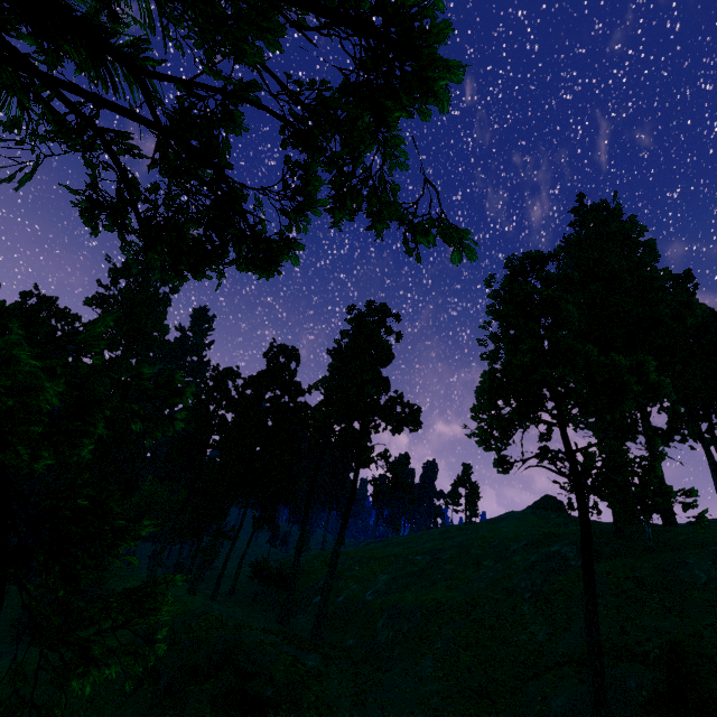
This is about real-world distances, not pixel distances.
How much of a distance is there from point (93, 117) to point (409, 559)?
52759mm

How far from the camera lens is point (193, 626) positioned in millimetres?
30000

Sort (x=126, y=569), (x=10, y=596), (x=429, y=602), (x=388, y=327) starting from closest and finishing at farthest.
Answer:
1. (x=429, y=602)
2. (x=388, y=327)
3. (x=126, y=569)
4. (x=10, y=596)

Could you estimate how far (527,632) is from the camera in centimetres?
2616

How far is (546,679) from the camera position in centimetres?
2020

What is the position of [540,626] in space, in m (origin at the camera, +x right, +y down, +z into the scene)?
(13.43, 19.80, 26.45)

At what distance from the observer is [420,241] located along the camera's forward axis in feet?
12.5

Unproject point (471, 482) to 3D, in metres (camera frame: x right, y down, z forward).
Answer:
(21.65, 23.80, 68.94)

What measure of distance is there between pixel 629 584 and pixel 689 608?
163 inches

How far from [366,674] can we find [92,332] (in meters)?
32.9

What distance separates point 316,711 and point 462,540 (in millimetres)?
30961

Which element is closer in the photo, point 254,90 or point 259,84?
point 259,84

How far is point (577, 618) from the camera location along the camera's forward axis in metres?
26.1

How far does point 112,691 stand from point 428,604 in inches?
981

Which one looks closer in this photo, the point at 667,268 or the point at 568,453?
the point at 568,453

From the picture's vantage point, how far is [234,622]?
97.5 feet

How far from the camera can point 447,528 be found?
2621 inches

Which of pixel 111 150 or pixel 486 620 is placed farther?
pixel 486 620

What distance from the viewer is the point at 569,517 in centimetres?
5400

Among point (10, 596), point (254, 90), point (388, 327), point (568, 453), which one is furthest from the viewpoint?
point (10, 596)

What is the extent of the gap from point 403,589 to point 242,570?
54.6 m

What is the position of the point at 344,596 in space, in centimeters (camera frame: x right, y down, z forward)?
(-160, 2719, 4094)

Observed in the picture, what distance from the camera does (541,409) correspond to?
58.2ft
